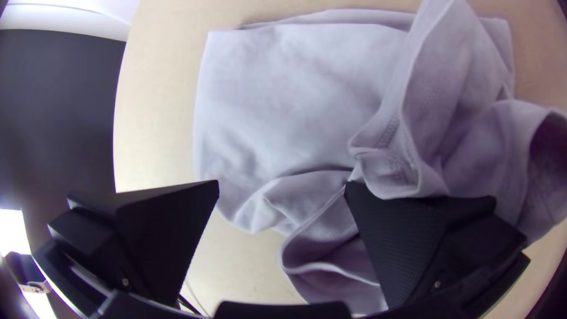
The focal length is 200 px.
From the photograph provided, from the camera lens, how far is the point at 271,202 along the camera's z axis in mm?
137

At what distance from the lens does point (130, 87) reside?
14.20 inches

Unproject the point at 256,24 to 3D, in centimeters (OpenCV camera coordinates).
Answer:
(-2.7, -11.5, 18.8)

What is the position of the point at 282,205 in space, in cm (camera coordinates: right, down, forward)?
(0.0, 4.9, 13.5)

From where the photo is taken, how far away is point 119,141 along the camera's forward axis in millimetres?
409

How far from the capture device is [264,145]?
5.86 inches

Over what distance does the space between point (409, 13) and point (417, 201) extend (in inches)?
6.02

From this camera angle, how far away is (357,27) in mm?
121

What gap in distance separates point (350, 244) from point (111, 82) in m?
1.566

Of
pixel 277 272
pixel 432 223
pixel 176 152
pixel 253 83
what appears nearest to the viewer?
pixel 432 223

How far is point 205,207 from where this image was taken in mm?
90

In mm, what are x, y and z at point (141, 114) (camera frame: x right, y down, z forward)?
(-274, -39, 325)

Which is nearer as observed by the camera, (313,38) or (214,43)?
(313,38)

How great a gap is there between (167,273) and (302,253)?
0.093 m

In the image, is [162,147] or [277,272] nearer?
[277,272]

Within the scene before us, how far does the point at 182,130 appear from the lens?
0.253 m

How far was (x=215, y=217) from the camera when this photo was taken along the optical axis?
0.230 metres

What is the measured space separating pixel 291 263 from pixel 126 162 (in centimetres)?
47.5

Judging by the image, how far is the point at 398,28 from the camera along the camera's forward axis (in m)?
0.128

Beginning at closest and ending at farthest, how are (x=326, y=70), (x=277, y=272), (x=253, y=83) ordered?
(x=326, y=70)
(x=253, y=83)
(x=277, y=272)

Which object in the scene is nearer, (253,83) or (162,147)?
(253,83)

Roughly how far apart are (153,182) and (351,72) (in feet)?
1.175
